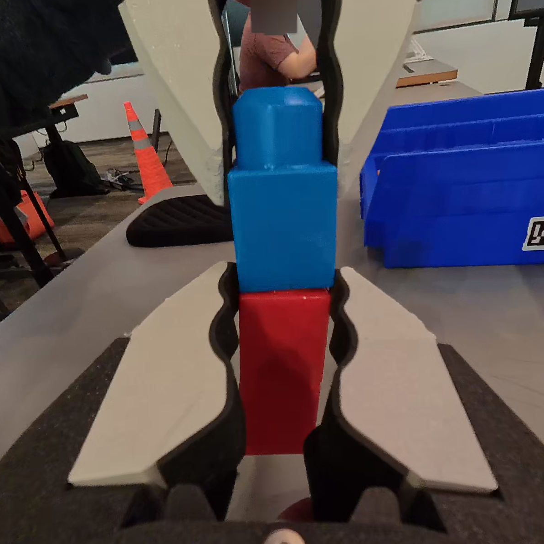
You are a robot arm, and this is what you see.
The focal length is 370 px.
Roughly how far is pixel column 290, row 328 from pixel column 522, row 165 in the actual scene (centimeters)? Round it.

Approximately 23 cm

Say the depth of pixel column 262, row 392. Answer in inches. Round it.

Approximately 5 in

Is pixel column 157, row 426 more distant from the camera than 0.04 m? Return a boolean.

True

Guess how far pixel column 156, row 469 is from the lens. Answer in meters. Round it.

Approximately 0.06 m

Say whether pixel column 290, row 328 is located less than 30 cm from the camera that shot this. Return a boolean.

True

